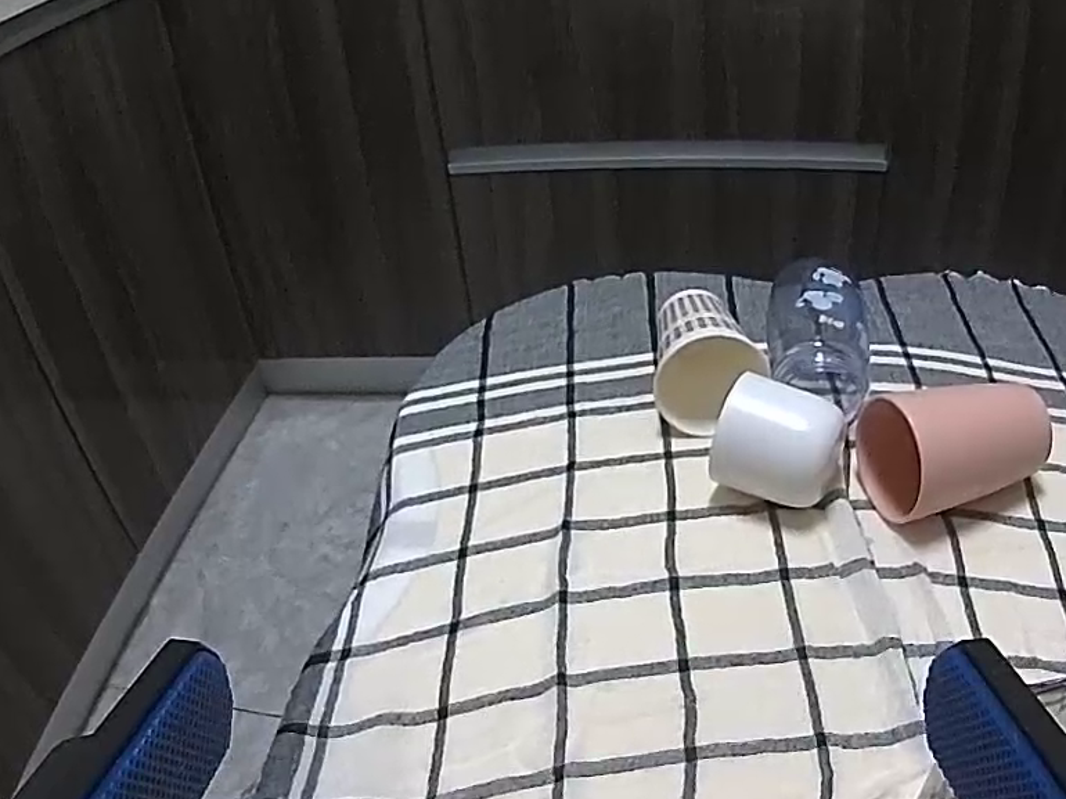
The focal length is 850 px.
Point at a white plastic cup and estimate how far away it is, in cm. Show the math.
Position in the image: (775, 445)
Edge pixels: (718, 422), (836, 461)
Size in the image = √((836 − 718)² + (461 − 422)²) = 124 px
Actual size ≈ 7.0 cm
Depth = focal length × actual size ÷ size in the image = 850 × 7.0 ÷ 124 = 48.0 cm
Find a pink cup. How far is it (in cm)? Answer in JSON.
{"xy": [936, 450], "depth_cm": 43.2}
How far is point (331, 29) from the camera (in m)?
1.02
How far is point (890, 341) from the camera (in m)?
0.61
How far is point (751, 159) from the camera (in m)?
1.08
